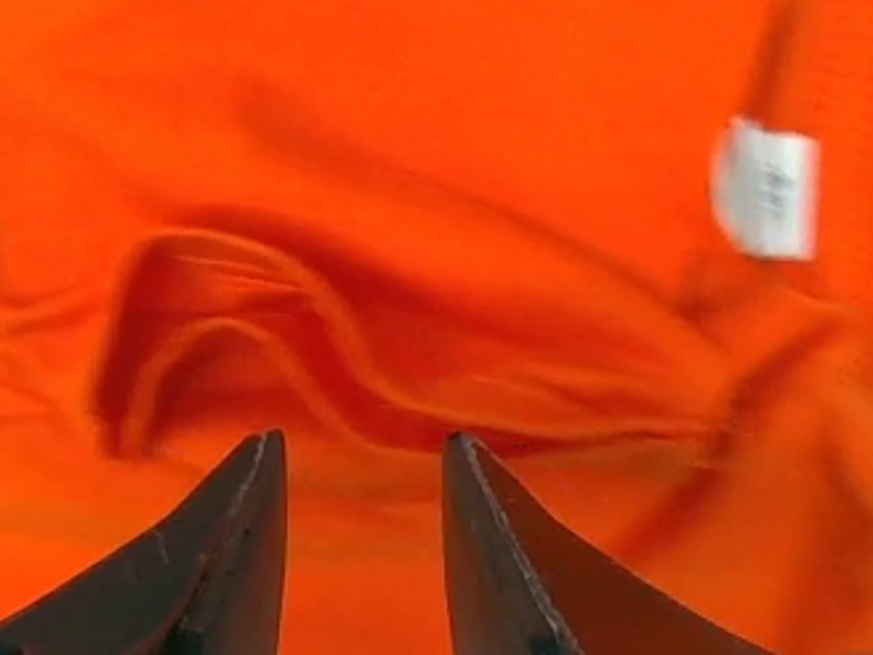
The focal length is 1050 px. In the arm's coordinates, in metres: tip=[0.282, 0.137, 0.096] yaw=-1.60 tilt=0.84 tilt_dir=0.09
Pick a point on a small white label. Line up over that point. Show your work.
Small white label: at (765, 171)
Where the gripper would land: (398, 418)
Offset right in the image ≈ 0.074 m
Offset up in the image ≈ 0.049 m
Image right, in the arm's axes = (cos(yaw), sin(yaw)) = (cos(-1.60), sin(-1.60)) = (-0.029, -1.000)
Image up, in the arm's axes = (-sin(yaw), cos(yaw)) = (1.000, -0.029)
Move = offset right × image right + offset up × image up = 0.074 × (-0.029, -1.000) + 0.049 × (1.000, -0.029) = (0.047, -0.075) m
New position = tip + move = (0.282, 0.137) + (0.047, -0.075) = (0.329, 0.062) m
Length of the move = √(0.047² + (-0.075)²) = 0.089 m
Lined up before moving (within 0.02 m)? 0.089 ≥ 0.02, so no
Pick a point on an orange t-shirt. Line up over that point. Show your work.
Orange t-shirt: at (43, 91)
Where the gripper would land: (398, 418)
Offset right in the image ≈ -0.079 m
Offset up in the image ≈ 0.068 m
Image right, in the arm's axes = (cos(yaw), sin(yaw)) = (cos(-1.60), sin(-1.60)) = (-0.029, -1.000)
Image up, in the arm's axes = (-sin(yaw), cos(yaw)) = (1.000, -0.029)
Move = offset right × image right + offset up × image up = -0.079 × (-0.029, -1.000) + 0.068 × (1.000, -0.029) = (0.070, 0.077) m
New position = tip + move = (0.282, 0.137) + (0.070, 0.077) = (0.352, 0.214) m
Length of the move = √(0.070² + 0.077²) = 0.104 m
Lined up before moving (within 0.02 m)? 0.104 ≥ 0.02, so no
